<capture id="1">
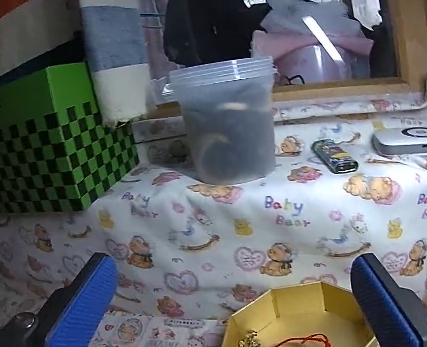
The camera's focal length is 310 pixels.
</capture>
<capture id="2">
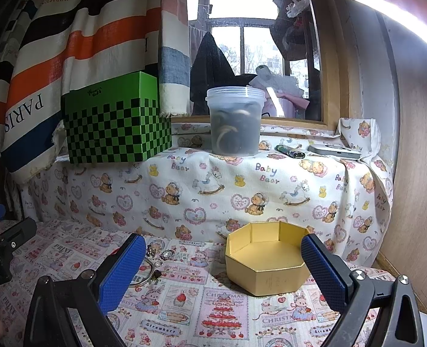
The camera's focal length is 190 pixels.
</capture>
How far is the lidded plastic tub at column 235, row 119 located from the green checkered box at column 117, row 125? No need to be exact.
That's roughly 175 millimetres.
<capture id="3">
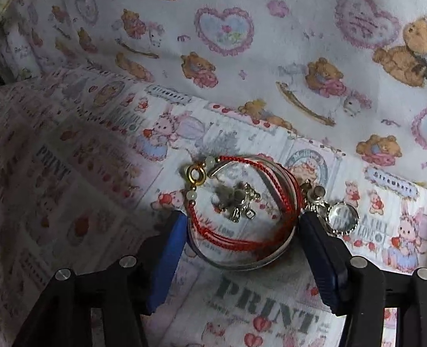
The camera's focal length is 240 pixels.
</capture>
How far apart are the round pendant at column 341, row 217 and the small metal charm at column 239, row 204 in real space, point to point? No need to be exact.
59 millimetres or so.
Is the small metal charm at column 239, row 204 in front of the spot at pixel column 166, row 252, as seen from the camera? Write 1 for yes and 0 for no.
0
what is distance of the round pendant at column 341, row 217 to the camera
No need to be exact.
Approximately 118 millimetres.
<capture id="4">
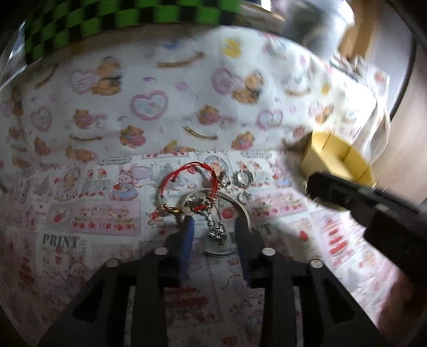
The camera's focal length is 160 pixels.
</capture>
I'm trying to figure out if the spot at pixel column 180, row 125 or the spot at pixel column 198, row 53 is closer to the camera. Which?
The nearer one is the spot at pixel column 198, row 53.
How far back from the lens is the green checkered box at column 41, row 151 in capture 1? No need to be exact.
The green checkered box at column 41, row 151 in capture 1 sits about 255 millimetres away.
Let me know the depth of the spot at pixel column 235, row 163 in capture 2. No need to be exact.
Somewhere near 260 millimetres.
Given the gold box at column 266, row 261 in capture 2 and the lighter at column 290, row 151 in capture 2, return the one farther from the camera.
I think the lighter.
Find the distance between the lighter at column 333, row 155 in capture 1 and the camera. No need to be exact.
About 267 millimetres from the camera.
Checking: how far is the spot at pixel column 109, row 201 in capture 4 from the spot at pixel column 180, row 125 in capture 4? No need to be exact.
Best guess: 105 millimetres.
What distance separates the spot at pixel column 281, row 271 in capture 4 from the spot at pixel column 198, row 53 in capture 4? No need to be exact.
Looks like 156 millimetres.
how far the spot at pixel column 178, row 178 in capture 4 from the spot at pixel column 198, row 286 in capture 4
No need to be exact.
Just about 104 millimetres.
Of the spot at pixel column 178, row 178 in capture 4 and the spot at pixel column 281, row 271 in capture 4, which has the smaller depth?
The closer one is the spot at pixel column 281, row 271 in capture 4.
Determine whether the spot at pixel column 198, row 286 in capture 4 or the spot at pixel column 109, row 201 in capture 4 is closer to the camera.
Should be the spot at pixel column 198, row 286 in capture 4.
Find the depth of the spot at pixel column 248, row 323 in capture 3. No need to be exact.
Maybe 100 millimetres.
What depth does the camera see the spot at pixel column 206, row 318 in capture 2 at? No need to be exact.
152 millimetres from the camera.
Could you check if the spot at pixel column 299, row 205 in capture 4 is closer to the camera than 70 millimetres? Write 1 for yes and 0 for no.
0
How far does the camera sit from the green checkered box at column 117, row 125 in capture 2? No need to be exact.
244 millimetres, roughly.
